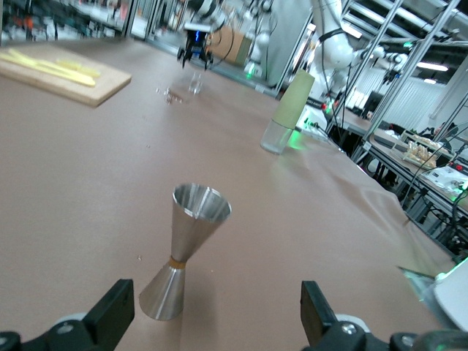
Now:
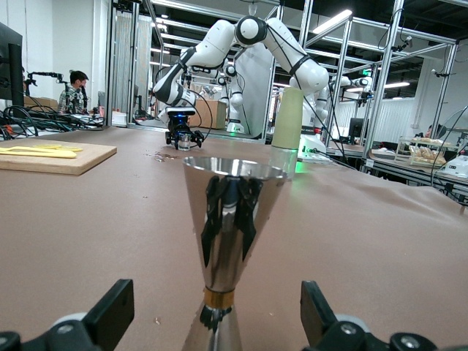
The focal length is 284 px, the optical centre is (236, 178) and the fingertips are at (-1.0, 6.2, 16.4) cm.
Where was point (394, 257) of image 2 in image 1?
[320, 250]
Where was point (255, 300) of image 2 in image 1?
[205, 260]
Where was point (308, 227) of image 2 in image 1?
[269, 208]
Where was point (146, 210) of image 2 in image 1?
[146, 162]
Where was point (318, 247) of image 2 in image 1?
[267, 228]
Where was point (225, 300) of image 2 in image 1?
[180, 265]
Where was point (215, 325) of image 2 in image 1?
[171, 275]
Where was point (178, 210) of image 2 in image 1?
[171, 167]
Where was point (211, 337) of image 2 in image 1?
[170, 279]
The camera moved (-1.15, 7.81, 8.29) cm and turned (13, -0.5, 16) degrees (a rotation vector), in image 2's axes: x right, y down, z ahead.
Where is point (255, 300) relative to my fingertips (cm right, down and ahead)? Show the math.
Same point in image 1: (205, 260)
Lens distortion: small
With the camera's turn undone = (205, 260) rotated by (-13, 0.5, -16) degrees = (240, 341)
Disparity in y = 341 - 300 = 41 px
Pixels from centre = 341 - 178 = 163 px
Depth = (focal length * move down - pixels from centre * move ahead) / disparity = (284 * 7.81 - 163 * 8.29) / 41 = (2218.04 - 1351.27) / 41 = 866.77 / 41 = 21.1 cm
Right of the camera = (x - centre x) * depth / focal length = (255 - 236) * 21.1 / 284 = 1.4 cm
Down from the camera = (y - centre y) * depth / focal length = (300 - 178) * 21.1 / 284 = 9.1 cm
Offset = (right, down, depth) - fingertips = (1.4, 9.1, 21.1) - (-1.0, 6.2, 16.4) = (2.4, 2.9, 4.7) cm
Would the fingertips close on that exact spot? no
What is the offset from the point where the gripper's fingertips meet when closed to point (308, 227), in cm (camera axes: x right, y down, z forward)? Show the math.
Same point in image 1: (269, 208)
Lens distortion: small
With the camera's turn undone = (269, 208) rotated by (-13, 0.5, -16) degrees = (290, 264)
Disparity in y = 264 - 227 = 37 px
Pixels from centre = 264 - 178 = 86 px
Depth = (focal length * move down - pixels from centre * move ahead) / disparity = (284 * 7.81 - 86 * 8.29) / 37 = (2218.04 - 712.94) / 37 = 1505.1 / 37 = 40.7 cm
Right of the camera ~ 10.5 cm
Down from the camera ~ 7.1 cm
Offset = (right, down, depth) - fingertips = (10.5, 7.1, 40.7) - (-1.0, 6.2, 16.4) = (11.5, 0.9, 24.3) cm
Would the fingertips close on that exact spot? no
